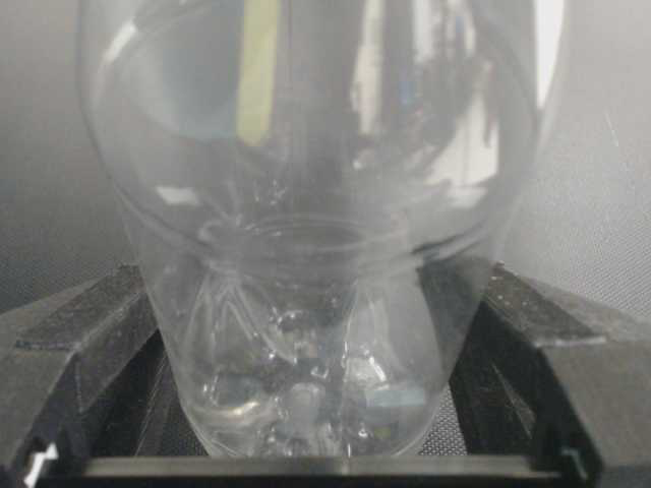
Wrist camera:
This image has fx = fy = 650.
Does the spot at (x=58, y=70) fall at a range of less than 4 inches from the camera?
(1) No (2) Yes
1
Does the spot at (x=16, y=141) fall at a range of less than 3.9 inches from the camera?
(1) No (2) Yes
1
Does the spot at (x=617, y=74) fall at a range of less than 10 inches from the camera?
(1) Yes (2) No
1
